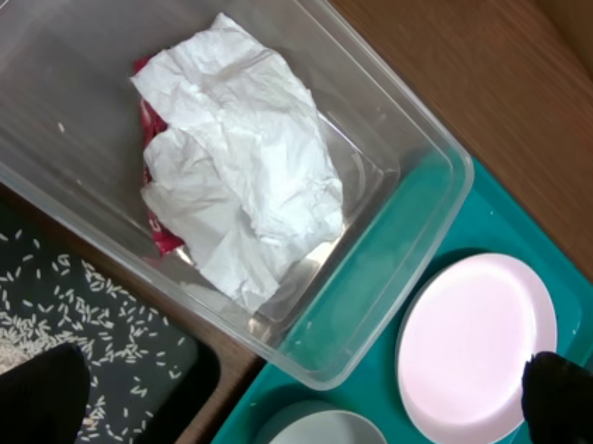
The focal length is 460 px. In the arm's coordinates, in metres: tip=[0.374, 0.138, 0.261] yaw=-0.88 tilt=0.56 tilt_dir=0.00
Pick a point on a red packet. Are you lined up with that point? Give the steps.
Red packet: at (167, 242)
Where the gripper would land: (182, 246)
Offset right in the image ≈ -0.008 m
Offset up in the image ≈ 0.003 m
Image right, in the arm's axes = (cos(yaw), sin(yaw)) = (cos(-0.88), sin(-0.88)) = (0.637, -0.771)
Image up, in the arm's axes = (-sin(yaw), cos(yaw)) = (0.771, 0.637)
Move = offset right × image right + offset up × image up = -0.008 × (0.637, -0.771) + 0.003 × (0.771, 0.637) = (-0.003, 0.008) m
Target = tip + move = (0.374, 0.138) + (-0.003, 0.008) = (0.371, 0.146) m
Length of the move = √((-0.003)² + 0.008²) = 0.009 m
Lined up (within 0.02 m)? 0.009 < 0.02, so yes
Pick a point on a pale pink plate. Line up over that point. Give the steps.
Pale pink plate: at (479, 323)
Where the gripper would land: (182, 246)
Offset right in the image ≈ 0.286 m
Offset up in the image ≈ -0.090 m
Image right, in the arm's axes = (cos(yaw), sin(yaw)) = (cos(-0.88), sin(-0.88)) = (0.637, -0.771)
Image up, in the arm's axes = (-sin(yaw), cos(yaw)) = (0.771, 0.637)
Move = offset right × image right + offset up × image up = 0.286 × (0.637, -0.771) + (-0.090) × (0.771, 0.637) = (0.113, -0.278) m
Target = tip + move = (0.374, 0.138) + (0.113, -0.278) = (0.487, -0.140) m
Length of the move = √(0.113² + (-0.278)²) = 0.300 m
Lined up before the move (within 0.02 m)? 0.300 ≥ 0.02, so no
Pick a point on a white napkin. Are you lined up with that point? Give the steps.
White napkin: at (242, 193)
Where the gripper would land: (182, 246)
Offset right in the image ≈ 0.038 m
Offset up in the image ≈ 0.035 m
Image right, in the arm's axes = (cos(yaw), sin(yaw)) = (cos(-0.88), sin(-0.88)) = (0.637, -0.771)
Image up, in the arm's axes = (-sin(yaw), cos(yaw)) = (0.771, 0.637)
Move = offset right × image right + offset up × image up = 0.038 × (0.637, -0.771) + 0.035 × (0.771, 0.637) = (0.051, -0.007) m
Target = tip + move = (0.374, 0.138) + (0.051, -0.007) = (0.425, 0.131) m
Length of the move = √(0.051² + (-0.007)²) = 0.051 m
Lined up (within 0.02 m)? 0.051 ≥ 0.02, so no
